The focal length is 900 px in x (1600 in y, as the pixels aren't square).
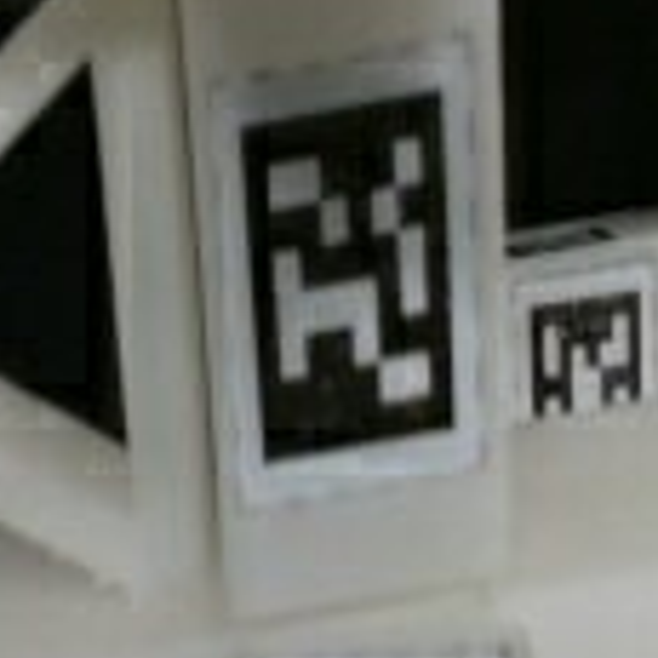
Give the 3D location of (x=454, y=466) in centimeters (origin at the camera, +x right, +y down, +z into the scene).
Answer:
(1.4, 0.8, 9.7)

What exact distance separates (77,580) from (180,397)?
0.065 feet

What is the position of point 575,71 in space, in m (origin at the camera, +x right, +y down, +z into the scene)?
(0.051, -0.030, 0.191)

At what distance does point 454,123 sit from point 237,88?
0.022 m

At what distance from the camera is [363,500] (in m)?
0.097

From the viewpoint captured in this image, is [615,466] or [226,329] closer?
[226,329]

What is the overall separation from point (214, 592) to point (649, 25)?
130mm

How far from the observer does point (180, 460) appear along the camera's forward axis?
104 millimetres

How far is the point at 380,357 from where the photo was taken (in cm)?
9.5

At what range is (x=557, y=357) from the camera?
0.571 feet

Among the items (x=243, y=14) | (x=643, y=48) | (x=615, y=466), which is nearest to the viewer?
(x=243, y=14)

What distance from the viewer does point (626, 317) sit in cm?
17.4

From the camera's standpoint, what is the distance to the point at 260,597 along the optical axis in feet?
0.320

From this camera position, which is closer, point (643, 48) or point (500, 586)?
point (500, 586)

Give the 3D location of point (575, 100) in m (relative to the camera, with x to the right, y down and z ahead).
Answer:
(0.052, -0.027, 0.191)

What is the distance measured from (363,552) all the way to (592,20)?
116mm

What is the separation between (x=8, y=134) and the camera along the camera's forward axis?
0.323ft

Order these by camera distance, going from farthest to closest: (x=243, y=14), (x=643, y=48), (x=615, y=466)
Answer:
(x=643, y=48)
(x=615, y=466)
(x=243, y=14)

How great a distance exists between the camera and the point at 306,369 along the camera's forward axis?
95 mm

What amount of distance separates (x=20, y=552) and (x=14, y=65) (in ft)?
0.127

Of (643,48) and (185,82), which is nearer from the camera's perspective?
(185,82)

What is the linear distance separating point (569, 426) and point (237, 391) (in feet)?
0.172

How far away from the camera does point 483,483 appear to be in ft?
0.318
